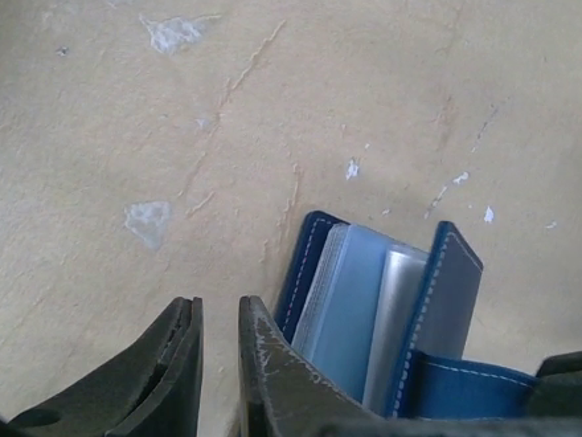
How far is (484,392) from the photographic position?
0.169m

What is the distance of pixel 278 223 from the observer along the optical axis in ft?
0.722

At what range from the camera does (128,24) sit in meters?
0.200

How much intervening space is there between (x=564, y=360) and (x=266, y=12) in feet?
0.521

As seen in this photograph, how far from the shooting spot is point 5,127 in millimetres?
182

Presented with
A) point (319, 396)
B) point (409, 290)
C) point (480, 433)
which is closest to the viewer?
point (480, 433)

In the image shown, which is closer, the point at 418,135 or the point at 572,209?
the point at 418,135

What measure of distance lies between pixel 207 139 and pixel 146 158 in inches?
0.94

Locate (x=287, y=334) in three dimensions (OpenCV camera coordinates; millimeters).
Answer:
(-2, 43, 211)

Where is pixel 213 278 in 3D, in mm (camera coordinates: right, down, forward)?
(-29, 22, 209)

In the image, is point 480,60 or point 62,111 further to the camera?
point 480,60

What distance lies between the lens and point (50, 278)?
0.610 ft

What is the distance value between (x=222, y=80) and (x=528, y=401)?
148 millimetres

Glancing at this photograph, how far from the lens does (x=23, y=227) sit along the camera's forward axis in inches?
7.21

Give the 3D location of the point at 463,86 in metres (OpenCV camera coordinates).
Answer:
(0.076, -0.059, 0.258)

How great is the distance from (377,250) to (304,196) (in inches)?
1.44

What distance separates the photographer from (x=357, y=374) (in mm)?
204

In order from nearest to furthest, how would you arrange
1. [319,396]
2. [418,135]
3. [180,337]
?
[319,396]
[180,337]
[418,135]

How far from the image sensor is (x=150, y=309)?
0.199 meters

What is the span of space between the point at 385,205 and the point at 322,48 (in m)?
0.069

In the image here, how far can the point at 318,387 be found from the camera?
8.6 cm

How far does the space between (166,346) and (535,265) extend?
0.705 feet

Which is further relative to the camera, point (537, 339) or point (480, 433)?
point (537, 339)
